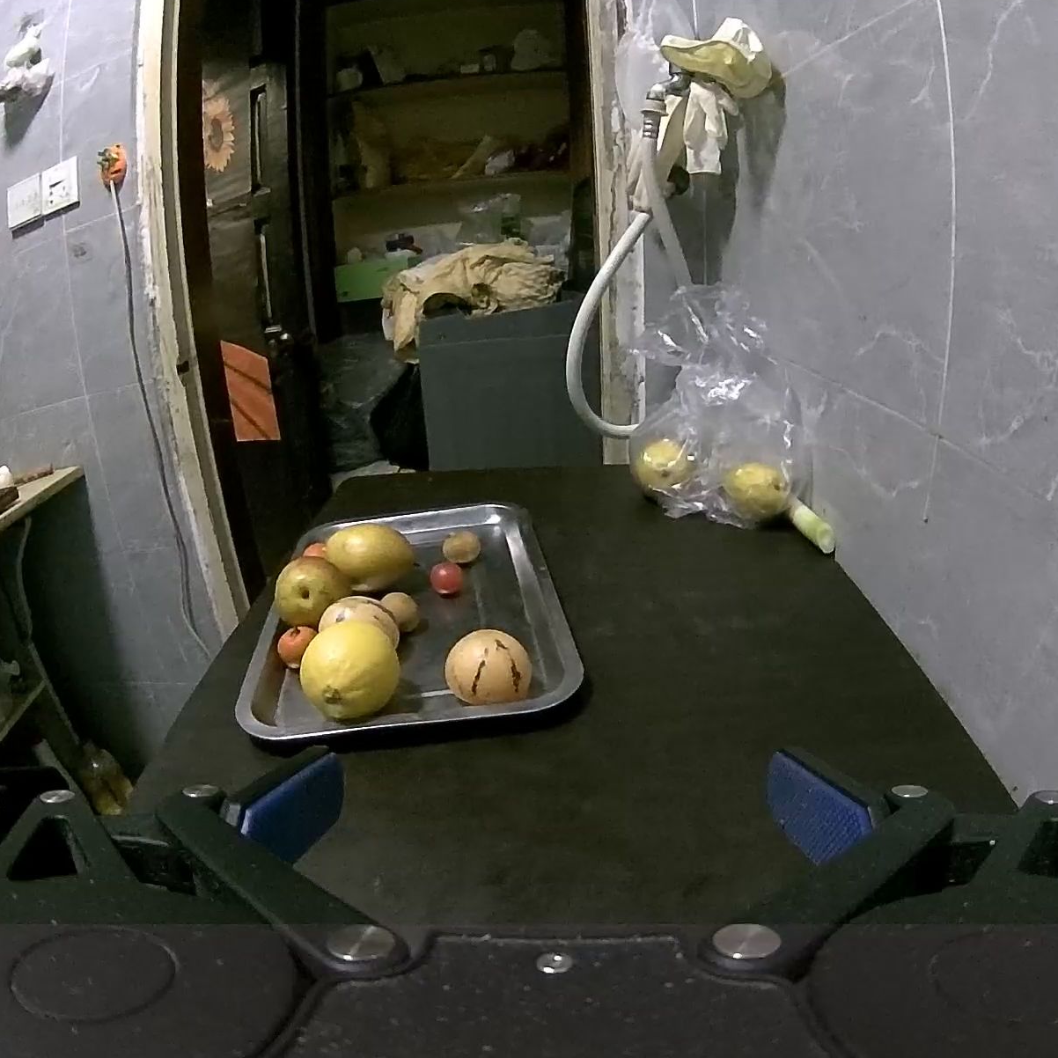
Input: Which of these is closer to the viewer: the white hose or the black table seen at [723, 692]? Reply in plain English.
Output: The nearer one is the black table.
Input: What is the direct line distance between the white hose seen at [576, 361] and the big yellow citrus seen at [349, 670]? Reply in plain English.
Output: 593 millimetres or so.
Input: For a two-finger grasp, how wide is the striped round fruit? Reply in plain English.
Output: About 49 millimetres.
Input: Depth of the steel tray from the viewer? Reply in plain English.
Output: I'd estimate 474 millimetres.
